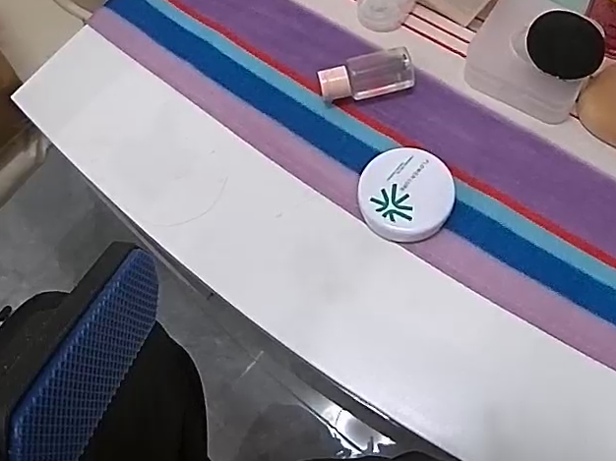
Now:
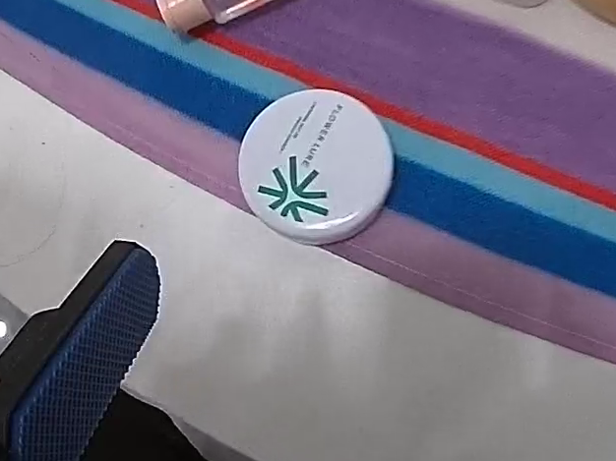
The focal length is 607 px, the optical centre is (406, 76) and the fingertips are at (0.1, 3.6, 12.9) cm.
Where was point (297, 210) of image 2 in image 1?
[393, 215]
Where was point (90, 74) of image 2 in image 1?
[255, 113]
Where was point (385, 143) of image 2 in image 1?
[452, 186]
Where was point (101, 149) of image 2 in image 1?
[257, 162]
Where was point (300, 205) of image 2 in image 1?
[395, 212]
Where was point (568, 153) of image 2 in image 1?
[563, 215]
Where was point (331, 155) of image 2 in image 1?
[418, 187]
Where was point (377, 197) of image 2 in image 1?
[441, 218]
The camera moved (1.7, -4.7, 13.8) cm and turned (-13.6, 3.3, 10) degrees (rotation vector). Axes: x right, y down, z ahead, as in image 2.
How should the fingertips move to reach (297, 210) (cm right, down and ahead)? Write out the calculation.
Match in image 1: (393, 215)
Lens distortion: small
Corrected for the turn = (393, 215) rotated by (13.6, -3.3, -10) degrees = (370, 73)
Shift in y = 73 − 210 = -137 px
Pixels from centre = 73 − 76 = -3 px
Depth = (focal length × move down − pixels from centre × move ahead) / shift = (607 × (-4.7) − (-3) × 13.8) / (-137) = (-2852.9 − (-41.4)) / (-137) = -2811.5 / (-137) = 20.5 cm
Right of the camera ≈ -3.8 cm
Down from the camera ≈ 4.7 cm
Offset = (right, down, depth) − fingertips = (-3.8, 4.7, 20.5) − (0.1, 3.6, 12.9) = (-3.9, 1.1, 7.6) cm
Between the fingers? no
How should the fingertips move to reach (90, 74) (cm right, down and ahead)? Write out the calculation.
Match in image 1: (255, 113)
Lens distortion: too large to triangulate
Estimated depth ≈ 24.4 cm
Right of the camera ≈ -14.1 cm
Down from the camera ≈ -0.1 cm
Offset = (right, down, depth) − fingertips = (-14.1, -0.1, 24.4) − (0.1, 3.6, 12.9) = (-14.2, -3.7, 11.5) cm
Between the fingers? no
